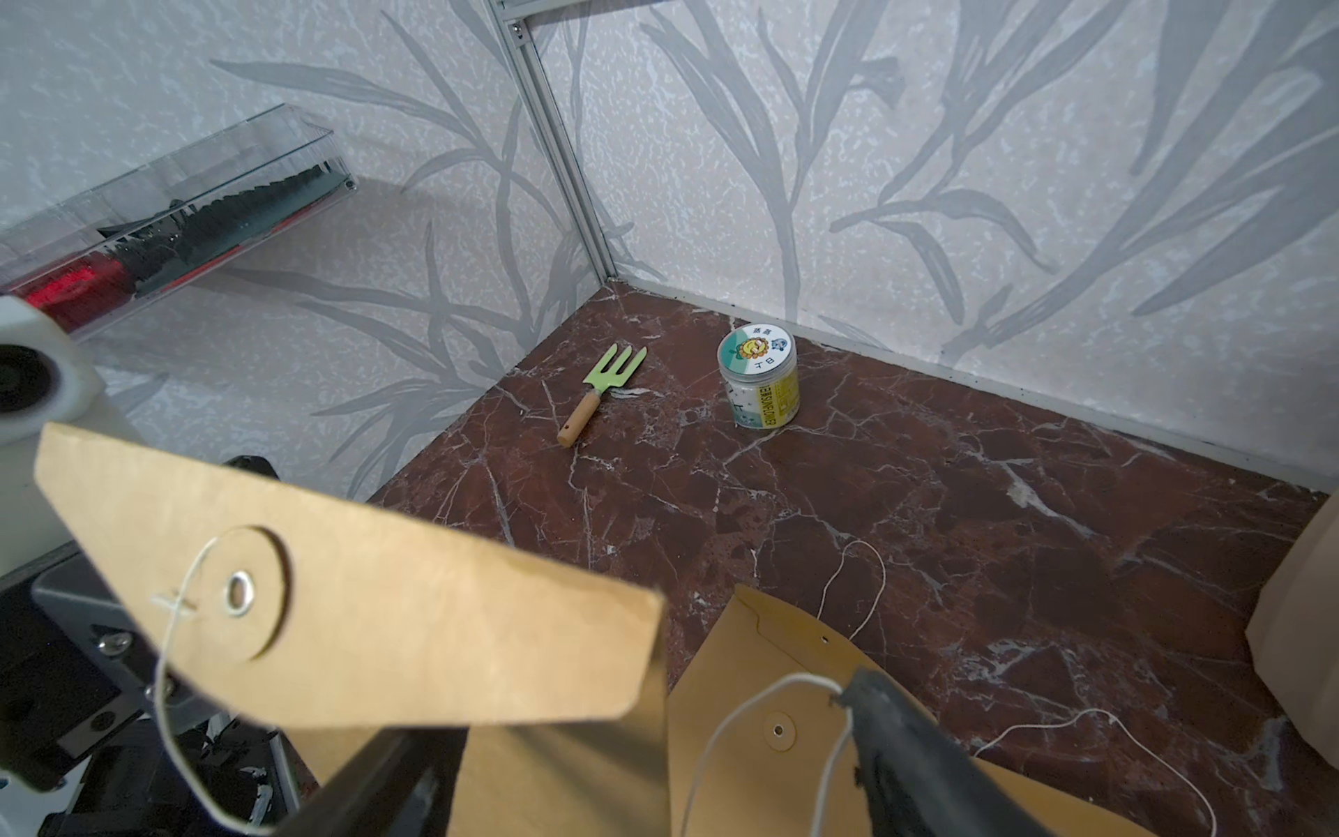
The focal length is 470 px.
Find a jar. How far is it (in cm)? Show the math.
Location: (755, 353)
Opposite edges: (723, 379), (796, 373)
Span in the image = √((796 − 723)² + (379 − 373)²) = 73 px
Real span ≈ 7.7 cm
Distance = focal length × real span / span in the image = 470 × 7.7 / 73 = 49.6 cm
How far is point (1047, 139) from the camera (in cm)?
37.4
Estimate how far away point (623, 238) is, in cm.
82.4
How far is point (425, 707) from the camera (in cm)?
7.2
